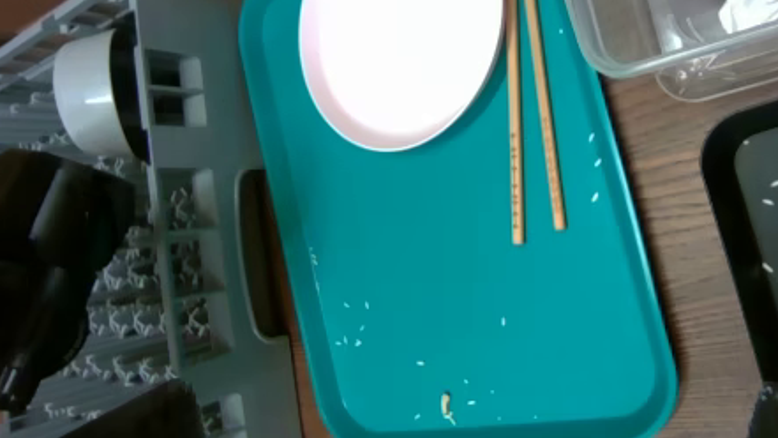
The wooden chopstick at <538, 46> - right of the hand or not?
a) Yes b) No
a)
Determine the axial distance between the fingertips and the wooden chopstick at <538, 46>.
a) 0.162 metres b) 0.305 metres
b)
